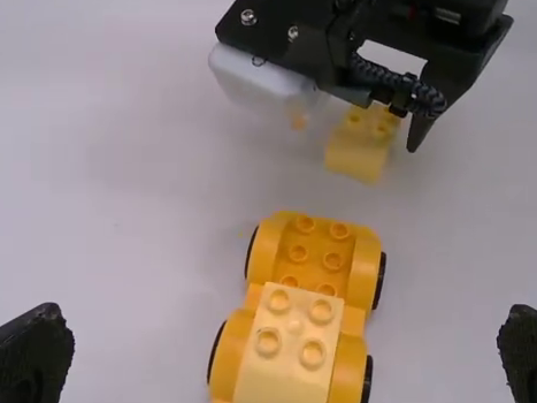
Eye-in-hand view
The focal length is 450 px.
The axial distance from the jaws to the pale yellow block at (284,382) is 0.035 meters.
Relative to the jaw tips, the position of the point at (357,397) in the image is lower.
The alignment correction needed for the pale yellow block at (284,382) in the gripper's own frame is 0.001 meters to the right and 0.061 meters down.
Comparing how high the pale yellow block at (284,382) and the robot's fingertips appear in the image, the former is lower.
